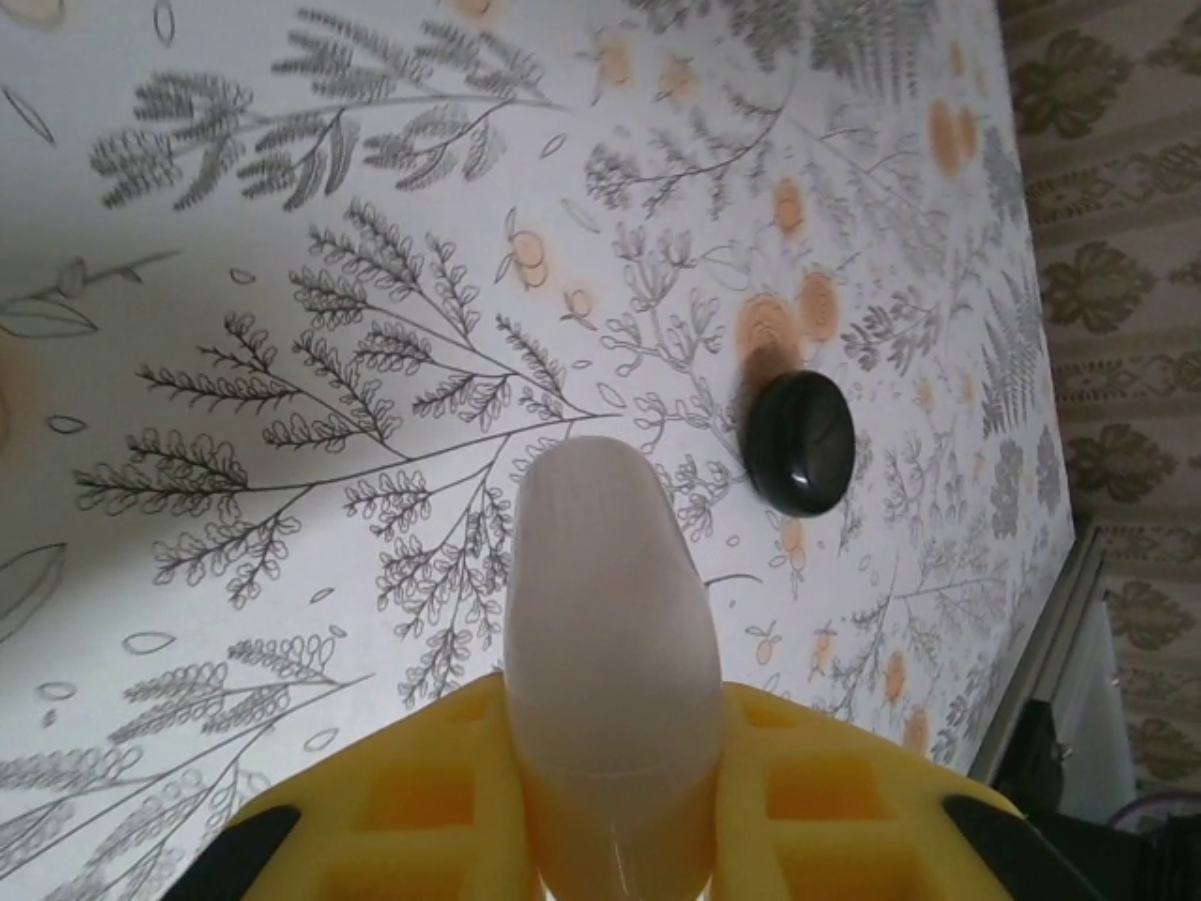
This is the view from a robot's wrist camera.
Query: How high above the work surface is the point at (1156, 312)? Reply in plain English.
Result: It's 5.5 centimeters up.
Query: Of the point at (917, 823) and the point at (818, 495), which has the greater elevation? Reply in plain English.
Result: The point at (917, 823) is higher.
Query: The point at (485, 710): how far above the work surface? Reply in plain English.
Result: It's 7.5 centimeters up.
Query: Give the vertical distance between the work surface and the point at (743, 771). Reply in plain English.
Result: Its height is 9.9 centimeters.
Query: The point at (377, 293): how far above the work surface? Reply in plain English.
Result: Its height is 0.0 centimeters.
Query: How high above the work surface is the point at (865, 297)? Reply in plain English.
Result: Its height is 0.0 centimeters.
